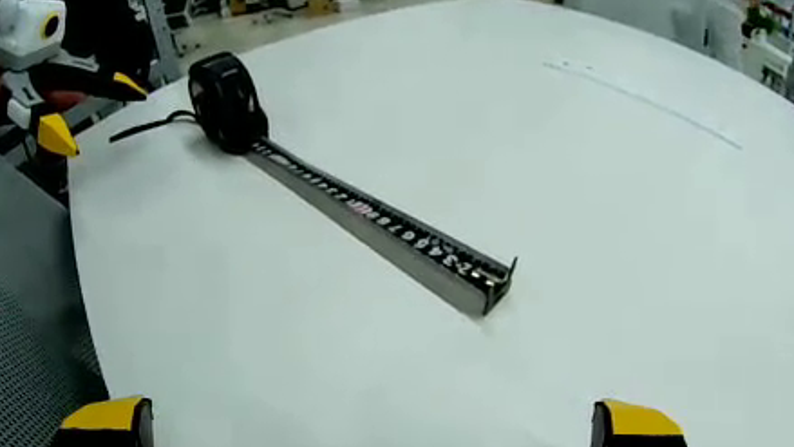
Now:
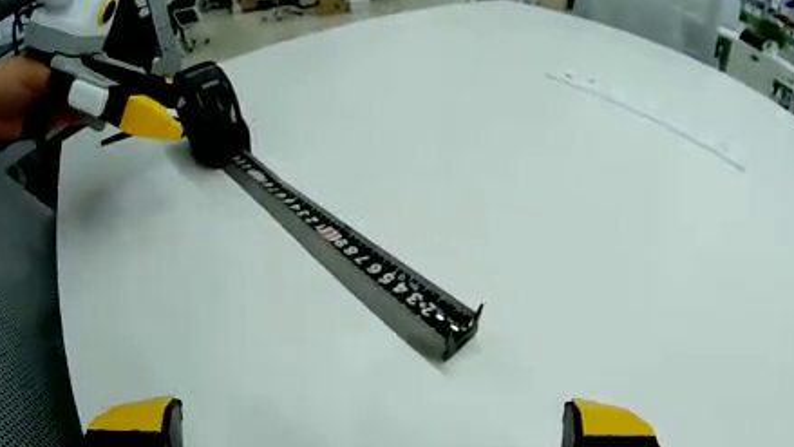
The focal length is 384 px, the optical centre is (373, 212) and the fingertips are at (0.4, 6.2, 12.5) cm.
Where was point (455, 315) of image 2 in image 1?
[490, 272]
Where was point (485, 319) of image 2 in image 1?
[518, 274]
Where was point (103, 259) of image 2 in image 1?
[127, 246]
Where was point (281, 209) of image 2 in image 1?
[308, 188]
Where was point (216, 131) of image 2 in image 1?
[235, 119]
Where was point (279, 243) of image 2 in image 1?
[309, 220]
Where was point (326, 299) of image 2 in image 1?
[359, 269]
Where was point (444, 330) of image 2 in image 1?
[482, 285]
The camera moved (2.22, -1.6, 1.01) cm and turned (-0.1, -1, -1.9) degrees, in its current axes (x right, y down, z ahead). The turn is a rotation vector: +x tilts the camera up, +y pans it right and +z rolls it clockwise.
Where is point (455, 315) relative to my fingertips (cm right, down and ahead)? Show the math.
Match in image 1: (490, 272)
Lens distortion: small
With the camera's turn undone = (490, 272) rotated by (0.1, 1, 1.9) degrees = (495, 276)
Parallax in x = 495 - 455 = 40 px
Pixels from centre = 495 - 373 = 122 px
Depth = (focal length * move right - pixels from centre * move ahead) / parallax = (384 * 2.22 - 122 * 1.01) / 40 = (852.48 - 123.22) / 40 = 729.26 / 40 = 18.2 cm
Right of the camera ~ 4.0 cm
Down from the camera ~ 5.1 cm
Offset = (right, down, depth) - fingertips = (4.0, 5.1, 18.2) - (0.4, 6.2, 12.5) = (3.6, -1.1, 5.7) cm
Is that point where the fingertips would close? no
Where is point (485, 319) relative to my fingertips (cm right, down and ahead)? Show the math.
Match in image 1: (518, 274)
Lens distortion: small
With the camera's turn undone = (518, 274) rotated by (0.1, 1, 1.9) degrees = (524, 279)
Parallax in y = 279 - 319 = -40 px
Pixels from centre = 279 - 212 = 67 px
Depth = (focal length * move down - pixels from centre * move ahead) / parallax = (384 * (-1.6) - 67 * 1.01) / (-40) = (-614.4 - 67.67) / (-40) = -682.07 / (-40) = 17.1 cm
Right of the camera ~ 5.3 cm
Down from the camera ~ 5.0 cm
Offset = (right, down, depth) - fingertips = (5.3, 5.0, 17.1) - (0.4, 6.2, 12.5) = (4.9, -1.2, 4.6) cm
Is that point where the fingertips would close? no
